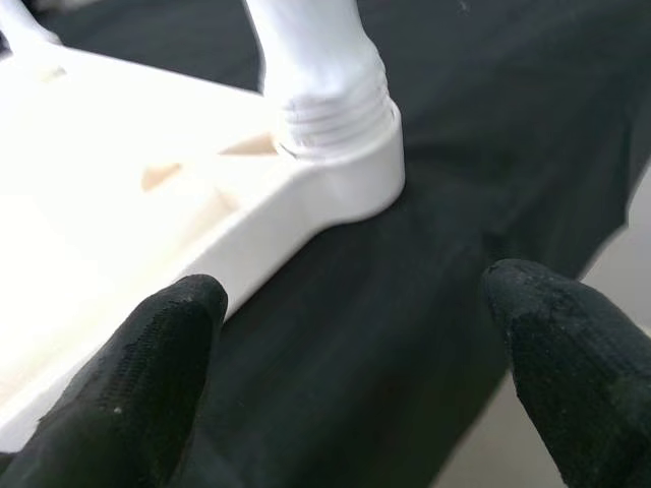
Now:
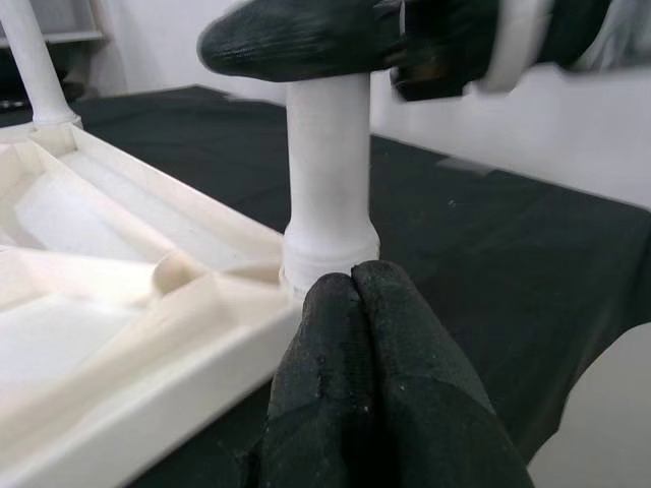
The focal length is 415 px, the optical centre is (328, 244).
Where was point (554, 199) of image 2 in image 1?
out of view
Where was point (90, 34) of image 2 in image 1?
out of view
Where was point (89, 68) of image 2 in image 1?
out of view
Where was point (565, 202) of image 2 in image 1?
out of view
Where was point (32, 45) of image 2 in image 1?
out of view
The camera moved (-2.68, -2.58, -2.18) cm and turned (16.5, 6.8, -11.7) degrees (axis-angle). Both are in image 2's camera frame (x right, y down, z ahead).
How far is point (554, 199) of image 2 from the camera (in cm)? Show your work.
Match in image 1: out of view, so can't triangulate
Depth ≈ 42.4 cm
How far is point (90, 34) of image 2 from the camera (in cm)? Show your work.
Match in image 1: out of view, so can't triangulate
Depth ≈ 94.0 cm
